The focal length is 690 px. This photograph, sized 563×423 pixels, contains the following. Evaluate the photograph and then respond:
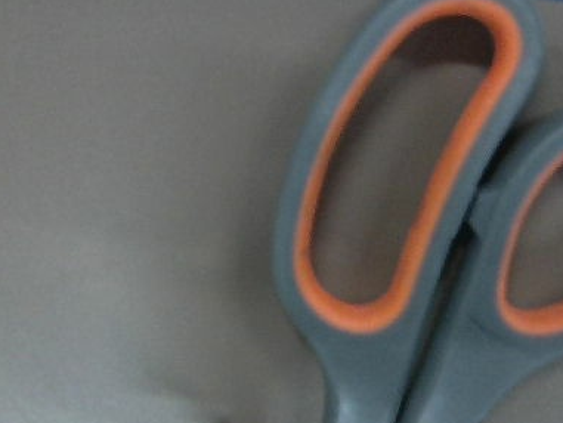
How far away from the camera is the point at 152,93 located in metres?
0.13

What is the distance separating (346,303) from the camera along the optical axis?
0.13m

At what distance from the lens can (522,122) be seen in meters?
0.13

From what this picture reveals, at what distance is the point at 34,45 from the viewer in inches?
5.19

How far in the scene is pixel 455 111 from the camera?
0.431ft

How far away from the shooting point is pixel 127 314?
0.14 m

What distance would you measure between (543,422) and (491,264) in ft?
0.14

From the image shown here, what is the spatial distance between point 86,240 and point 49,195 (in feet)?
0.04

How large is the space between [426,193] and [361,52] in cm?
2.9

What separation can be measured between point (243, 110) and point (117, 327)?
0.170ft

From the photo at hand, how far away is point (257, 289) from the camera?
0.14 meters

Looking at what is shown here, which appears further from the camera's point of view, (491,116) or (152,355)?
(152,355)

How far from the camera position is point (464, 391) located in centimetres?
13.3

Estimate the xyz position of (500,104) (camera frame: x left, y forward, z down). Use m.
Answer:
(-0.039, 0.121, -0.019)

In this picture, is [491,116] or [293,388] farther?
[293,388]

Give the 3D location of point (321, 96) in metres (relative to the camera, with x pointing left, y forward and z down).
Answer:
(-0.008, 0.129, -0.021)

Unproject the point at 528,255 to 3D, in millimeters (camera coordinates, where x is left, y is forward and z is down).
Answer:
(-49, 137, 9)

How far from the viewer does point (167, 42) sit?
131 mm

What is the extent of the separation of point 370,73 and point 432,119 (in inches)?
0.61

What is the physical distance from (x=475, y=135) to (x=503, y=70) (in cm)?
1.2
